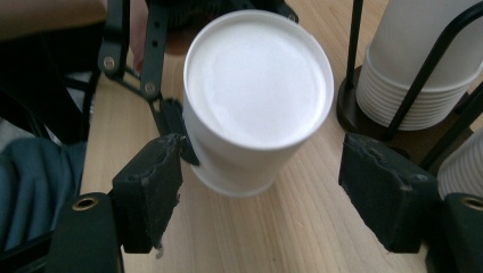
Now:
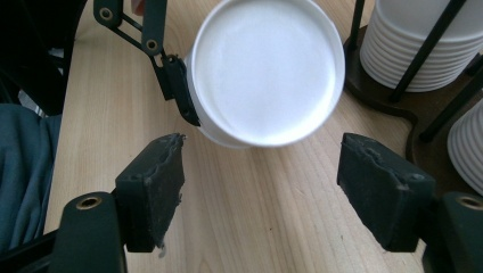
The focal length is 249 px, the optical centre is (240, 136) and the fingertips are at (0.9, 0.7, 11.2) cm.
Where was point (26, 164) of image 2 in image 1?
[52, 191]
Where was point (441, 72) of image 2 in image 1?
[428, 114]
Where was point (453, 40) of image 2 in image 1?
[435, 90]
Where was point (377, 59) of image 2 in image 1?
[370, 101]
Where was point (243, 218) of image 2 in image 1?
[248, 249]
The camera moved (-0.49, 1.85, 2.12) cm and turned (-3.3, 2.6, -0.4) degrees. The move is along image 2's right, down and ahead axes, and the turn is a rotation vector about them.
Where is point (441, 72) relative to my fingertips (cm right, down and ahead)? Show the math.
Match in image 1: (428, 114)
Lens distortion: small
Without the rotation = (428, 114) rotated by (3.3, -2.6, 0.4) degrees = (412, 102)
Parallax in y = 102 - 72 = 30 px
Pixels from centre = 102 - 136 = -34 px
Depth = (focal length * move down - pixels from centre * move ahead) / parallax = (249 * 1.85 - (-34) * 2.12) / 30 = (460.65 - (-72.08)) / 30 = 532.73 / 30 = 17.8 cm
Right of the camera = (x - centre x) * depth / focal length = (441 - 240) * 17.8 / 249 = 14.4 cm
Down from the camera = (y - centre y) * depth / focal length = (72 - 136) * 17.8 / 249 = -4.6 cm
Offset = (right, down, depth) - fingertips = (14.4, -4.6, 17.8) - (0.9, 0.7, 11.2) = (13.5, -5.3, 6.6) cm
Is that point where the fingertips would close? no
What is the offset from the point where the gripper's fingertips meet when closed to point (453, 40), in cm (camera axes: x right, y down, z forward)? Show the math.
Match in image 1: (435, 90)
Lens distortion: small
Without the rotation = (435, 90) rotated by (3.3, -2.6, 0.4) degrees = (420, 78)
Parallax in y = 78 - 40 = 38 px
Pixels from centre = 78 - 136 = -58 px
Depth = (focal length * move down - pixels from centre * move ahead) / parallax = (249 * 1.85 - (-58) * 2.12) / 38 = (460.65 - (-122.96)) / 38 = 583.61 / 38 = 15.4 cm
Right of the camera = (x - centre x) * depth / focal length = (453 - 240) * 15.4 / 249 = 13.2 cm
Down from the camera = (y - centre y) * depth / focal length = (40 - 136) * 15.4 / 249 = -5.9 cm
Offset = (right, down, depth) - fingertips = (13.2, -5.9, 15.4) - (0.9, 0.7, 11.2) = (12.3, -6.6, 4.2) cm
Is that point where the fingertips would close? no
